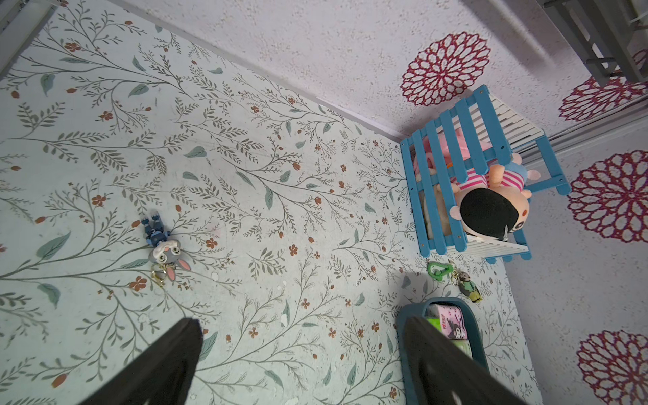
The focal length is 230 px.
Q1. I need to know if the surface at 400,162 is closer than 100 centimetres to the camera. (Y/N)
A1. Y

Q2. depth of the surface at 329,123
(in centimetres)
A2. 52.6 centimetres

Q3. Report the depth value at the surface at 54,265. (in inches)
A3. 8.7 inches

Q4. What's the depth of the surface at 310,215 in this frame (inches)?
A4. 16.5 inches

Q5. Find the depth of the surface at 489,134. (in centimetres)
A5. 46.8 centimetres

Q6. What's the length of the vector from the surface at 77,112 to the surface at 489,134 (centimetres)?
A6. 67.6 centimetres

